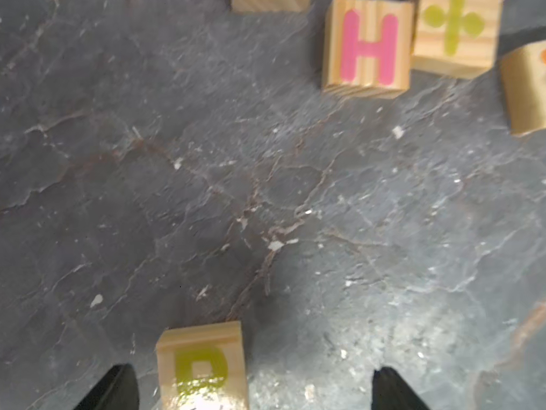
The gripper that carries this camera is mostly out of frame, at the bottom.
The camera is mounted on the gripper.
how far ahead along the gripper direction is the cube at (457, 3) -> 8.2 centimeters.
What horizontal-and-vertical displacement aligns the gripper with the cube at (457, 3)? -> 7.5 centimeters right and 8.4 centimeters up.
